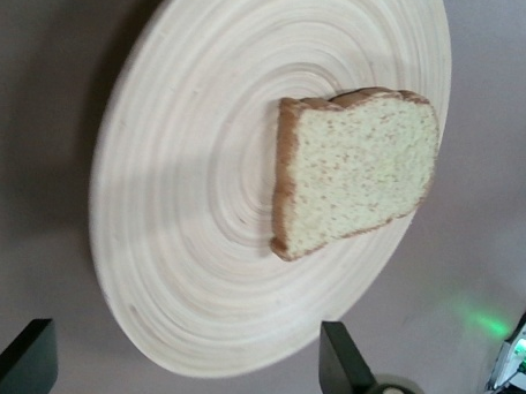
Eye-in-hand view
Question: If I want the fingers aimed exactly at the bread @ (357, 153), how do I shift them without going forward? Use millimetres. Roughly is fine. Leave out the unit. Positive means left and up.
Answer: [-112, 66]

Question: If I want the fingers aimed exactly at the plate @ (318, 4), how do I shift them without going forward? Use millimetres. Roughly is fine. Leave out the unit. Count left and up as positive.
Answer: [-72, 157]

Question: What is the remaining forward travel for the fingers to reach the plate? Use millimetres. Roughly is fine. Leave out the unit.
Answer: 116

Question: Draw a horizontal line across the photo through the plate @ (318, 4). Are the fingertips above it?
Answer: no

